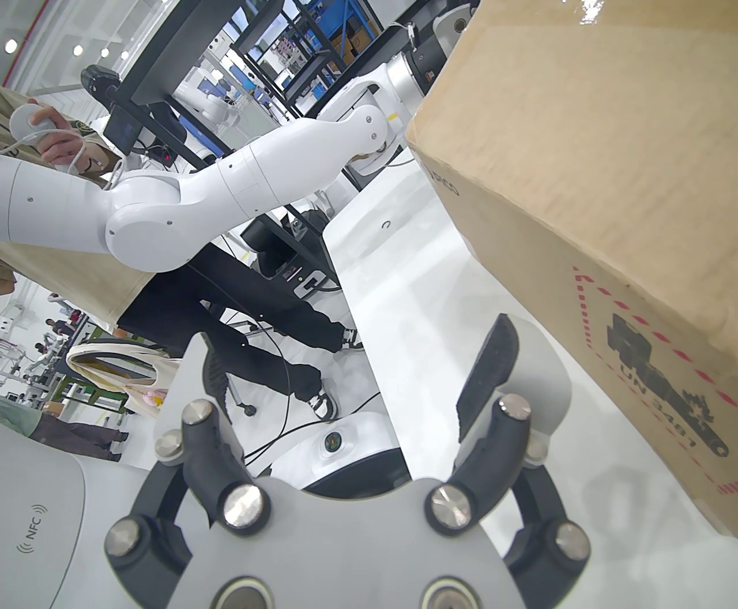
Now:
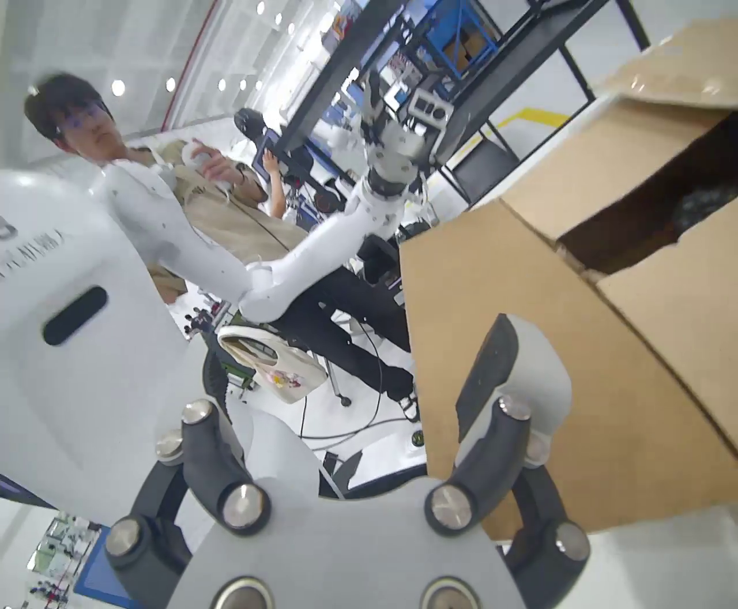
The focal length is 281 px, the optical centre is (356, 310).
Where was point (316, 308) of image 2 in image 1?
[200, 306]
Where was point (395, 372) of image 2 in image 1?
[302, 369]
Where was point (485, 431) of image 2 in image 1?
on the gripper
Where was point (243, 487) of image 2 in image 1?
on the gripper
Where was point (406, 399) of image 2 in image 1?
[315, 397]
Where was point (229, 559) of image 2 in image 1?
on the gripper
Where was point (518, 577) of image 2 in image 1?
on the gripper
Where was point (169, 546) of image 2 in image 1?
on the gripper
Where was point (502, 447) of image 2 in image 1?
on the gripper
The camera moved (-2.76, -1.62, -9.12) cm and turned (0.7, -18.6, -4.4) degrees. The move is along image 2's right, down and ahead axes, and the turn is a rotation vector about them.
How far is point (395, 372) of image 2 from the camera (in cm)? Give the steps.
Same point in image 1: (302, 369)
Lens distortion: small
With the camera's turn undone = (302, 369) rotated by (-0.7, 18.6, 4.4) degrees = (390, 371)
Parallax in x = 390 - 395 = -5 px, too small to triangulate
Estimated depth ≈ 121.0 cm
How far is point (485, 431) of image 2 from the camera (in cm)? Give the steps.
Same point in image 1: it moves with the camera, so can't triangulate
Estimated depth ≈ 7.2 cm
